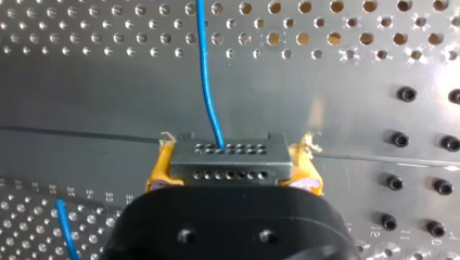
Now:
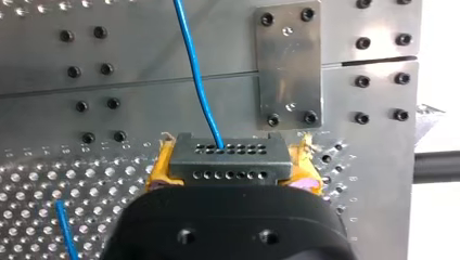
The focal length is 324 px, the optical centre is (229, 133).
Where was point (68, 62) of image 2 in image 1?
[393, 124]
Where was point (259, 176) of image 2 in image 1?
moved
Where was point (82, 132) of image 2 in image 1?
[379, 212]
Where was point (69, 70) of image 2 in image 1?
[393, 136]
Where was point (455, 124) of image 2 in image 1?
out of view
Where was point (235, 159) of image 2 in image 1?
moved
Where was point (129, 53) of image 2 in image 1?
out of view
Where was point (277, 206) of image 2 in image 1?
on the gripper
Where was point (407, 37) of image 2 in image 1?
out of view
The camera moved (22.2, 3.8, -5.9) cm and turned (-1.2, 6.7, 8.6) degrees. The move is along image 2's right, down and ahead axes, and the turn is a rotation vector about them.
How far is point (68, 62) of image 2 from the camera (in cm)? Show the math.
Same point in image 1: (393, 124)
Lens distortion: small
Corrected for the turn = (393, 124) rotated by (1.2, -6.7, -8.6) degrees = (345, 97)
Disparity in x = 345 - 68 = 277 px
Pixels from centre = 345 - 229 = 116 px
Depth = (focal length × move right - pixels from centre × move ahead) / disparity = (324 × 22.2 - 116 × (-5.9)) / 277 = (7192.8 - (-684.4)) / 277 = 7877.2 / 277 = 28.4 cm
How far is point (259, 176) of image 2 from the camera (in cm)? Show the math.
Same point in image 1: it moved, so can't triangulate
Depth by eye ≈ 11.4 cm
